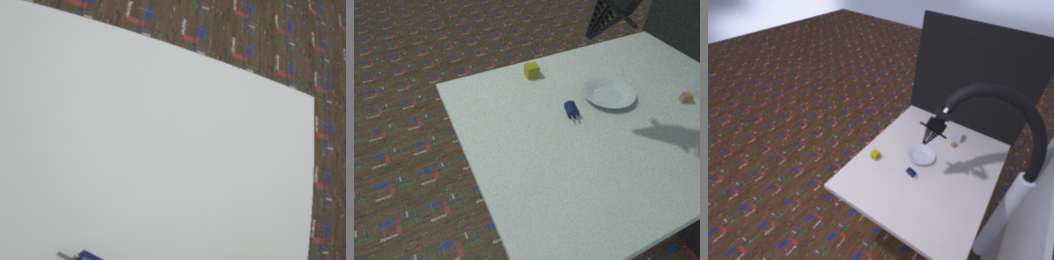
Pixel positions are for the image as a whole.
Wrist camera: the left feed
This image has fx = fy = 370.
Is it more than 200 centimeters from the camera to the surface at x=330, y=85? No
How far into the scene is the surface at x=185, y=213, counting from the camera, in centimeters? 43.0 centimeters
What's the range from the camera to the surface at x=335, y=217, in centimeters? 150.3 centimeters
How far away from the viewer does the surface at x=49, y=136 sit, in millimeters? 392 millimeters
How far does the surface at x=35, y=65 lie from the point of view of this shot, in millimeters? 408 millimeters
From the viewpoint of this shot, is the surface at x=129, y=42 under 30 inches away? Yes
